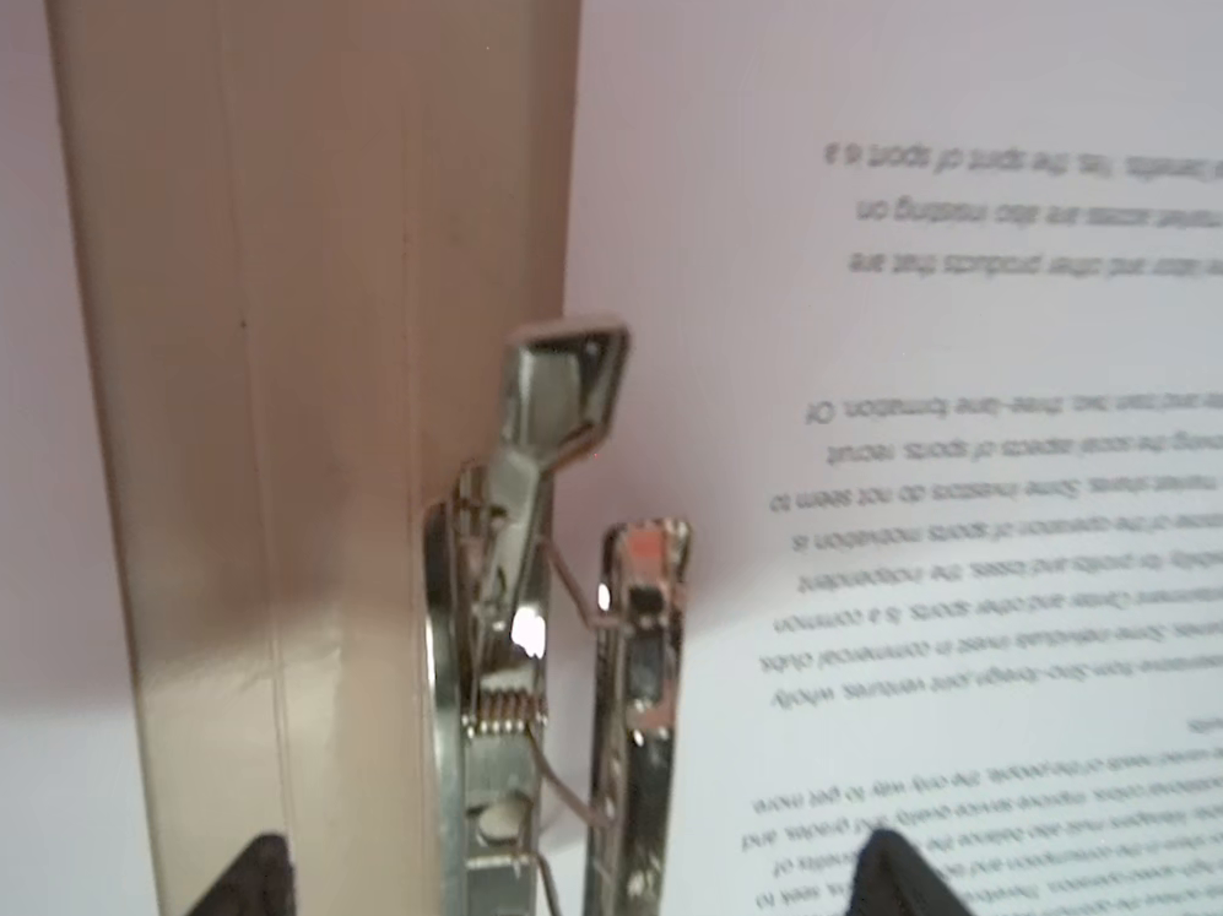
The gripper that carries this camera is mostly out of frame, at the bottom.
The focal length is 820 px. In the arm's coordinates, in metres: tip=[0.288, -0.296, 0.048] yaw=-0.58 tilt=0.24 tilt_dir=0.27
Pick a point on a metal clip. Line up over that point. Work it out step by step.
Metal clip: pixel (488, 559)
Where the gripper would land: (522, 742)
Gap right in the picture: about -0.004 m
Gap up in the picture: about 0.028 m
Picture right, in the arm's axes = (cos(yaw), sin(yaw)) = (cos(-0.58), sin(-0.58)) = (0.836, -0.548)
Picture up, in the arm's axes = (-sin(yaw), cos(yaw)) = (0.548, 0.836)
Move = gap right * picture right + gap up * picture up = -0.004 * (0.836, -0.548) + 0.028 * (0.548, 0.836) = (0.012, 0.026) m
Target = tip + move = (0.288, -0.296) + (0.012, 0.026) = (0.300, -0.270) m
Distance to move = sqrt(0.012^2 + 0.026^2) = 0.029 m
Lined up before moving (within 0.02 m)? 0.029 >= 0.02, so no
